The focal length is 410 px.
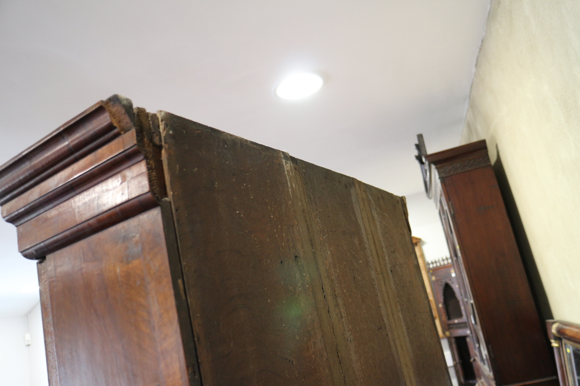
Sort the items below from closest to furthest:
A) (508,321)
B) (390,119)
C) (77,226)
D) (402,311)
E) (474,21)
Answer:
(77,226)
(402,311)
(474,21)
(508,321)
(390,119)

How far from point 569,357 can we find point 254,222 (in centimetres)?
188

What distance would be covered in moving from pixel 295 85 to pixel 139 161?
174 centimetres

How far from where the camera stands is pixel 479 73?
2320mm

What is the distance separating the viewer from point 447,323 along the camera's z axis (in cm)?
491

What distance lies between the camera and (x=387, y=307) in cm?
110

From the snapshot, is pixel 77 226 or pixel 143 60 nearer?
pixel 77 226

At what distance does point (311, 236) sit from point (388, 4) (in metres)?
1.25

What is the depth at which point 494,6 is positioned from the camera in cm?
179

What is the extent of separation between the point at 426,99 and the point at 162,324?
254 cm

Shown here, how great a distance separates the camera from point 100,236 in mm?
602

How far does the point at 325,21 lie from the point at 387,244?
0.99 metres

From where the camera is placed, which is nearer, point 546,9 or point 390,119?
point 546,9

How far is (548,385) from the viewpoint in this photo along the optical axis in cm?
219

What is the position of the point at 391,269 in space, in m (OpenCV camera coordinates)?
(0.30, 0.22, 1.22)

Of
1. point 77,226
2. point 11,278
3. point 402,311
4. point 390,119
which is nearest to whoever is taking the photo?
point 77,226

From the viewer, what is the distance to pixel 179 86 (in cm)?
199

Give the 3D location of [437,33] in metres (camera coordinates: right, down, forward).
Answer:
(0.70, -0.76, 1.97)

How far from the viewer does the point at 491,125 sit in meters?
2.38

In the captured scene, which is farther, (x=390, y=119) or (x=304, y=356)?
(x=390, y=119)

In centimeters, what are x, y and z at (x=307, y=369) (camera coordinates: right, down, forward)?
(3, 29, 69)

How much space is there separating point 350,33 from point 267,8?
44 cm

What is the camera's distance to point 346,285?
92 centimetres
